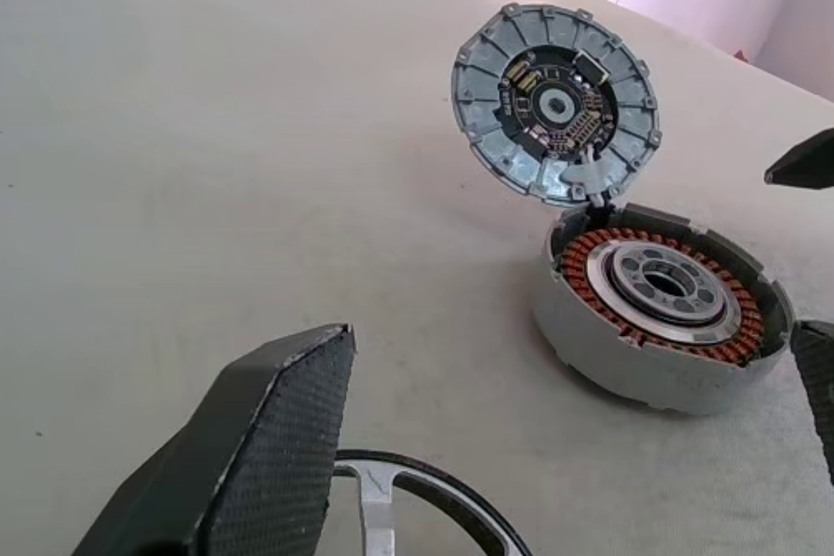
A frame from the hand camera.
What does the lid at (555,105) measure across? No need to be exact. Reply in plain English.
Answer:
The physical width of the lid at (555,105) comes out to 77 millimetres.
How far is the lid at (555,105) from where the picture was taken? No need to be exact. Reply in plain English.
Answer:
The distance between the camera and the lid at (555,105) comes out to 246 millimetres.
